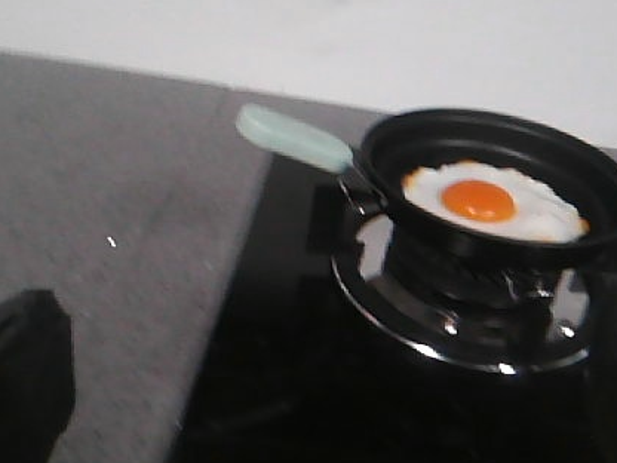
Input: Which is at a greater distance from the camera, the black frying pan at column 472, row 134 or pixel column 527, row 288?
Output: The black frying pan at column 472, row 134
Input: How much extra distance from the camera does pixel column 206, row 245 have compared with the pale green handle at column 295, row 138?
Output: 10.3 centimeters
Input: How far does pixel column 327, row 307 lie from the point of view of this shot?
Output: 43.0 centimeters
Input: What's the distance from my viewpoint to the fried egg at column 493, row 202?
Output: 40.9 centimeters
